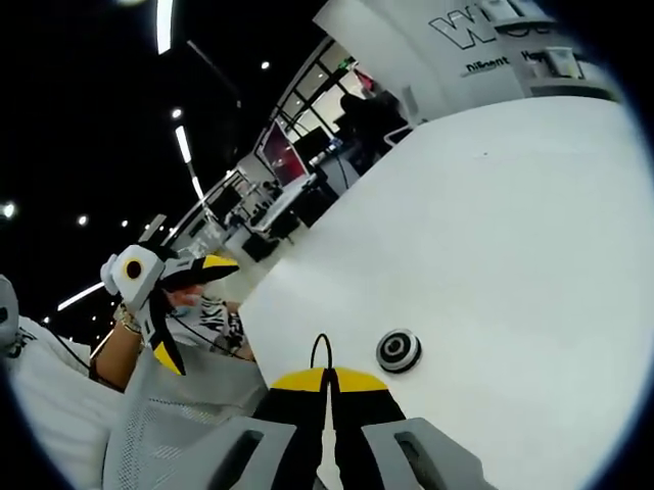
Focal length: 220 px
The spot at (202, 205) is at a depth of 428 cm.
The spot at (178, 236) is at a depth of 420 cm.
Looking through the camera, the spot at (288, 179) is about 82 cm away.
